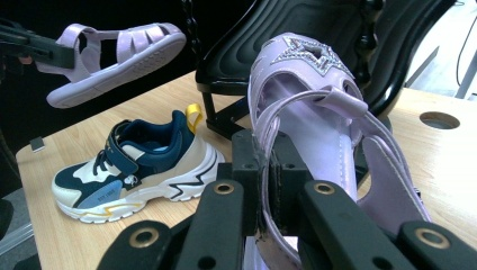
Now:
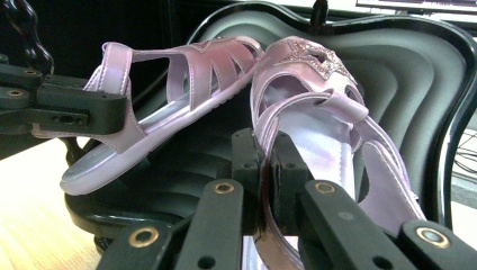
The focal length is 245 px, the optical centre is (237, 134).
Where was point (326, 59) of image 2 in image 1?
moved
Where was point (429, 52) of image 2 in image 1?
out of view
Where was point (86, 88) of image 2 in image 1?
moved
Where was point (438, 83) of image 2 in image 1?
out of view
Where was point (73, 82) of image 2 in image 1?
moved
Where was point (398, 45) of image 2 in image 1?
out of view
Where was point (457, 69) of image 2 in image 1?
out of view
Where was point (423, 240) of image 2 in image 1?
on the gripper
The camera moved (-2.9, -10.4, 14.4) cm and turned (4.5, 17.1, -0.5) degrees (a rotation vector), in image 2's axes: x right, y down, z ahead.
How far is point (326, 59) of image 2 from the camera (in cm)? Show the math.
Same point in image 1: it moved, so can't triangulate
Depth by eye ≈ 13.4 cm
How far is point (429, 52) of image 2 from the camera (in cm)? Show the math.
Same point in image 1: out of view, so can't triangulate
Depth by eye ≈ 20.9 cm
